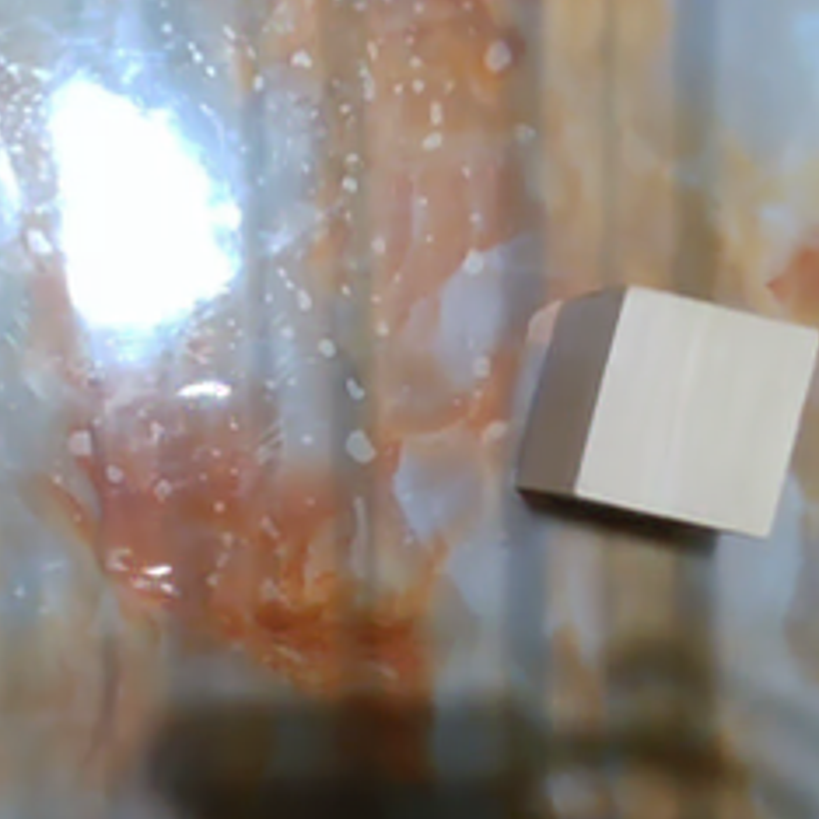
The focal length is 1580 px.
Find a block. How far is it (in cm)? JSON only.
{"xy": [670, 376], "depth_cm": 37.0}
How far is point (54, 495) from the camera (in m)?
0.419
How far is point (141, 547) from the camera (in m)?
0.421
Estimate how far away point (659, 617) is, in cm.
42.7
